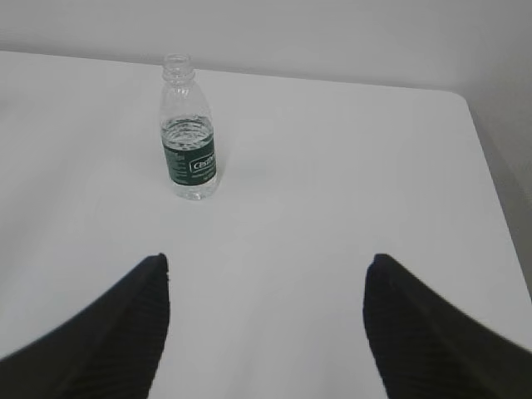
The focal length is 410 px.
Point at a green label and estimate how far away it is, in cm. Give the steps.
Location: (193, 166)
Opposite edges: (168, 167), (215, 161)
Size in the image = √((215 - 168)² + (167 - 161)²) = 47 px
True size ≈ 5.5 cm
Depth = focal length × true size / size in the image = 410 × 5.5 / 47 = 48.0 cm
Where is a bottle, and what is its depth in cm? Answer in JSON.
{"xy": [187, 133], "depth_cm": 45.0}
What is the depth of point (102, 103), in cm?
66.4
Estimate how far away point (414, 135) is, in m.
0.613
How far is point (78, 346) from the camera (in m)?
0.074
